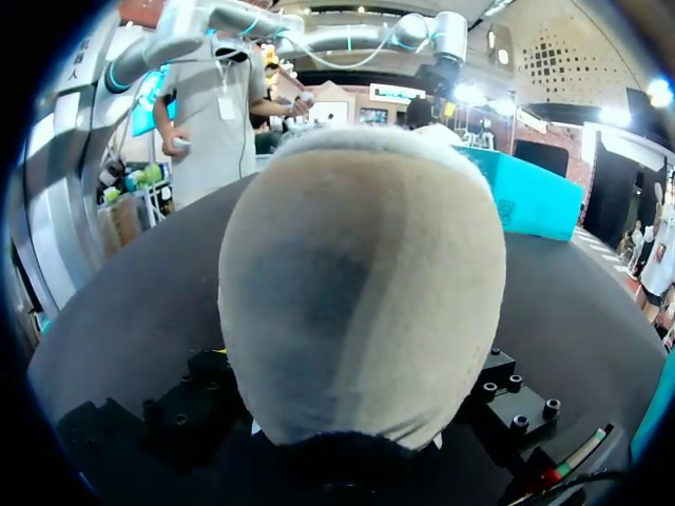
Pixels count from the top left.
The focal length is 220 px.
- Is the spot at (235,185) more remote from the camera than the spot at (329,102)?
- nope
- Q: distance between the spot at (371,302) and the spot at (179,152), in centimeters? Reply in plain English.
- About 88 cm.
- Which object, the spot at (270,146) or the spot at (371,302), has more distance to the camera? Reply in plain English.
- The more distant is the spot at (270,146).
